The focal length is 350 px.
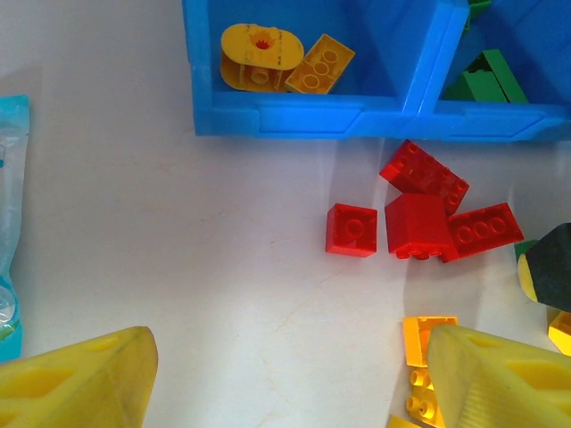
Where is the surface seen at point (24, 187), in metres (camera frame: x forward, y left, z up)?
(0.233, 0.176, 0.017)

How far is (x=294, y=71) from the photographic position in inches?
10.71

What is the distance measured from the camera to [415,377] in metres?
0.232

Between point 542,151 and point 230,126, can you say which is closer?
point 230,126

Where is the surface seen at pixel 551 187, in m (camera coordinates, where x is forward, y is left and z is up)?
(0.319, -0.245, 0.024)

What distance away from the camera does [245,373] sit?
22.2 centimetres

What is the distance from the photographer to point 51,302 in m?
0.214

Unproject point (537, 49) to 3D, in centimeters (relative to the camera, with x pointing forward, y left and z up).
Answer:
(30.3, -21.9, 14.3)

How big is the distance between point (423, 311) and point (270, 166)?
15.8 centimetres

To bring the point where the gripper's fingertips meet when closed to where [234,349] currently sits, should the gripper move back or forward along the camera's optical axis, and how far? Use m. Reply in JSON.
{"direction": "forward", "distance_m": 0.132}

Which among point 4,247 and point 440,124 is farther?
point 440,124

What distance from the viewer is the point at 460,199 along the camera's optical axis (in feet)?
0.892

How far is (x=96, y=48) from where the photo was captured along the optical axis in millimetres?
278

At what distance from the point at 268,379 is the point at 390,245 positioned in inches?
5.06

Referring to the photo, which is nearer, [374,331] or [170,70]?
[374,331]

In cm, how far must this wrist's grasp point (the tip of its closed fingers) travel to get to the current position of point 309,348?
15.1

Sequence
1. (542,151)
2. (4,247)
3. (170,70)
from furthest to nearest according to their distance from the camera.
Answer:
(542,151) > (170,70) > (4,247)

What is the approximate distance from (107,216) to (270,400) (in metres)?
0.162

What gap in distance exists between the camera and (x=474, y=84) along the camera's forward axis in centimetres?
29.4

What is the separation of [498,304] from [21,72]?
0.404m

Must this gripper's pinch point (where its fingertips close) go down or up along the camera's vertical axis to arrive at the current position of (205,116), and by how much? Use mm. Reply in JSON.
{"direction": "up", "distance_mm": 96}

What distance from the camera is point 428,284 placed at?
265mm

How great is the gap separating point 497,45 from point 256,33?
9.68 inches

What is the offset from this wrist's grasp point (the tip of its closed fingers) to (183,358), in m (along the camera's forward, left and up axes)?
(0.124, 0.066, -0.055)

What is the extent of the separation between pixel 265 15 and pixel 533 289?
0.312 m

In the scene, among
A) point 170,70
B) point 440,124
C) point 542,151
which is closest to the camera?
point 440,124

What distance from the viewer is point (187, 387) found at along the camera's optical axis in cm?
21.3
